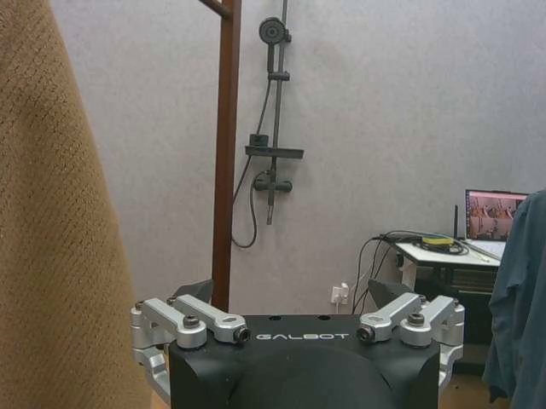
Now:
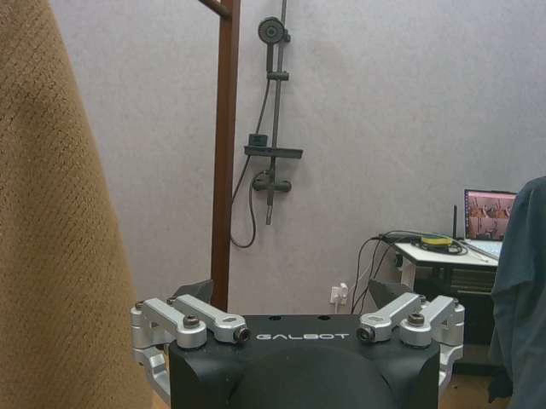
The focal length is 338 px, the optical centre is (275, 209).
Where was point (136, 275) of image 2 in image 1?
[137, 275]
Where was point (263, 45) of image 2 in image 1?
[264, 45]
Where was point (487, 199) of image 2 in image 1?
[488, 199]
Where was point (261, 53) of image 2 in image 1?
[262, 53]
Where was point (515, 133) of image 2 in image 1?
[516, 133]
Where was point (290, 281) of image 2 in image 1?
[291, 281]
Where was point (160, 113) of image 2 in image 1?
[161, 113]
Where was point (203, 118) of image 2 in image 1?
[204, 119]
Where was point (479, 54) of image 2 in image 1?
[479, 54]
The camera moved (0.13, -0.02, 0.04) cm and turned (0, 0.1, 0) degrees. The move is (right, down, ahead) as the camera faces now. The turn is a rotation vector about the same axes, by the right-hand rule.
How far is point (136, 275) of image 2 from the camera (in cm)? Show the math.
In image 1: (137, 275)
Lens distortion: small
Corrected for the turn = (137, 275) rotated by (0, -0.1, 0) degrees = (136, 275)
Parallax in x = 136 − 136 = 0 px, too small to triangulate
Depth by eye ≈ 177.8 cm
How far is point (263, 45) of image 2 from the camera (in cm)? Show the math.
In image 1: (264, 45)
Lens distortion: small
Corrected for the turn = (264, 45) rotated by (0, -0.1, 0) degrees = (263, 45)
Parallax in x = 263 − 263 = 0 px, too small to triangulate
Depth by eye ≈ 164.4 cm
